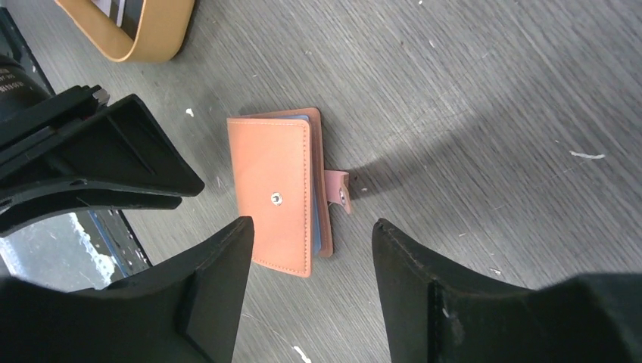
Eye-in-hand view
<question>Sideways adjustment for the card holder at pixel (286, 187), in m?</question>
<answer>Left by 0.017 metres</answer>
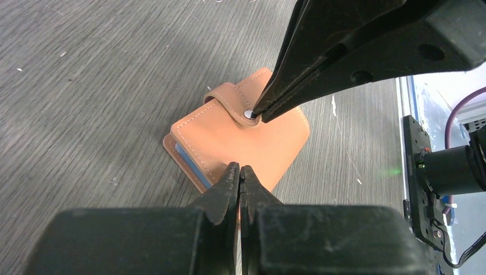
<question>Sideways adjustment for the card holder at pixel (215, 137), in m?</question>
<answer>Left by 0.014 metres</answer>
